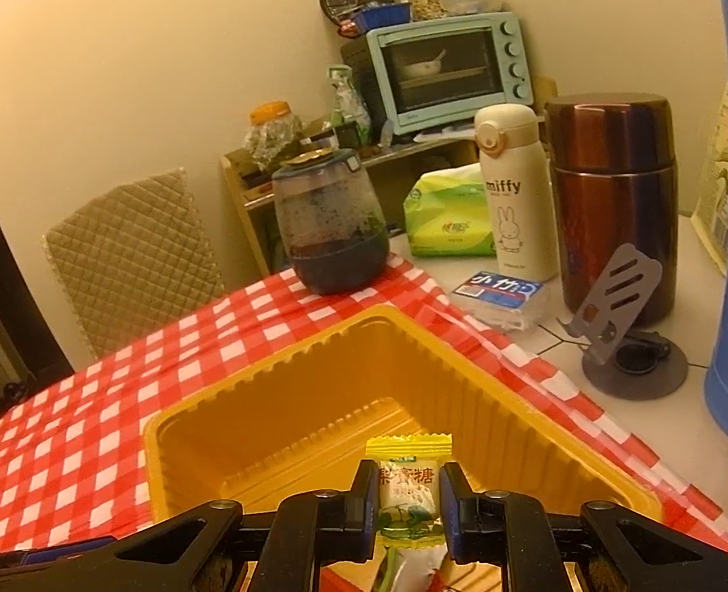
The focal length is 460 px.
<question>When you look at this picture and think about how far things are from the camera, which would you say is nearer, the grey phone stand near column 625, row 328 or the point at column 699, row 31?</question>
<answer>Closer: the grey phone stand near column 625, row 328</answer>
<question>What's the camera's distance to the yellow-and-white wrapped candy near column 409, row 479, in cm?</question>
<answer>I'd say 13.0cm.</answer>
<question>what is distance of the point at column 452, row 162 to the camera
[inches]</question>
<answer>It's 47.8in away.</answer>
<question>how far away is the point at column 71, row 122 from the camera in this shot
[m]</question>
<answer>1.136m.</answer>
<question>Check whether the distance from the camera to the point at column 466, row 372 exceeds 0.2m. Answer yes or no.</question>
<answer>yes</answer>
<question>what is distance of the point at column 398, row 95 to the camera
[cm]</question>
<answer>Somewhere near 113.5cm.</answer>
